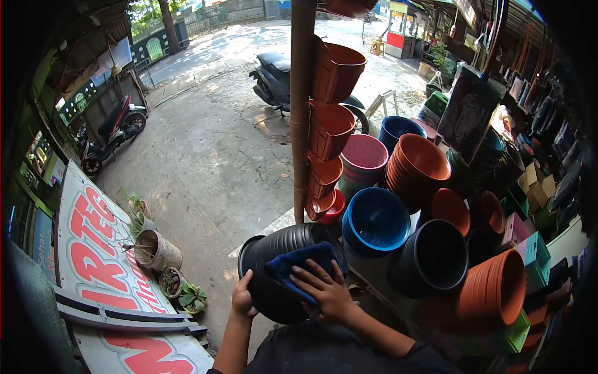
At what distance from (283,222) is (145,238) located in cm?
125.8

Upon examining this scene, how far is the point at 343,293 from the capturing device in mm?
351

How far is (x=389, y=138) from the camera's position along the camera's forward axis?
1010 mm

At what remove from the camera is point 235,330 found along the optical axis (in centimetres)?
34.6

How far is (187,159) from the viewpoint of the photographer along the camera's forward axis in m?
2.070

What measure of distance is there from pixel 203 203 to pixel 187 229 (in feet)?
1.031

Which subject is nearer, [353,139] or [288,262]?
[288,262]

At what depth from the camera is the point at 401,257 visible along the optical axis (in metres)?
0.669

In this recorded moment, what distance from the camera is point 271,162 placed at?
2.030 meters

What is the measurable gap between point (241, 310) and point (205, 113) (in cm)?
300.8

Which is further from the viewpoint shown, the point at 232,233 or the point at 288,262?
the point at 232,233

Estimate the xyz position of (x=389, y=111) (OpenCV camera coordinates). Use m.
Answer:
(1.391, -1.210, 2.590)

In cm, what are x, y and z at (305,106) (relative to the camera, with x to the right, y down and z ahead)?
(1.3, -19.9, 43.3)

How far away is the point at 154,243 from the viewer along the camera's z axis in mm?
1247

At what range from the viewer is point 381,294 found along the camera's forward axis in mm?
852

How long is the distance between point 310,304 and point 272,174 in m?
1.688

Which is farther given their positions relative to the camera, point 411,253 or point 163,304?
point 163,304

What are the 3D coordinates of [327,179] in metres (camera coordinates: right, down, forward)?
(0.100, -0.037, 0.712)

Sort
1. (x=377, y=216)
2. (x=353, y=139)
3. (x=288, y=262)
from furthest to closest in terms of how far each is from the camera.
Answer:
(x=353, y=139) > (x=377, y=216) > (x=288, y=262)

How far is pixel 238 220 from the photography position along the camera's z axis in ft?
5.391

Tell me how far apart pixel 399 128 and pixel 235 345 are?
1.324 meters

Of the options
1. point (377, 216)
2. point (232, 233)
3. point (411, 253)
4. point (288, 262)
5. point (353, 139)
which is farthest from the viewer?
point (232, 233)

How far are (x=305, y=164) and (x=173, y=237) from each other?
5.312 ft
